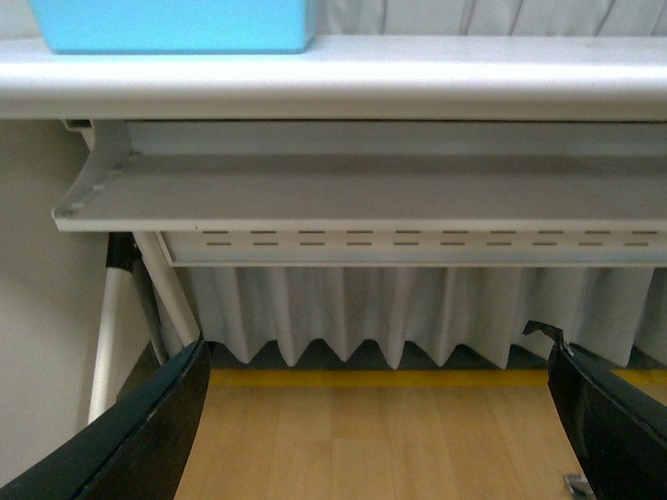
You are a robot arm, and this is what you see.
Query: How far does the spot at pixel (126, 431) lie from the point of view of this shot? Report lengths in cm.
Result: 6.9
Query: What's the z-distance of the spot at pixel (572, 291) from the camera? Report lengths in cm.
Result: 87.9
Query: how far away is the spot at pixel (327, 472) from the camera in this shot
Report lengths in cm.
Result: 74.3
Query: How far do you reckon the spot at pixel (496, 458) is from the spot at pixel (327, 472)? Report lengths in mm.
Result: 310
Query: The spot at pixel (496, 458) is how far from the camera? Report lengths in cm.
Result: 75.7
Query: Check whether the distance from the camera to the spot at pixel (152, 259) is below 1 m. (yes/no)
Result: yes
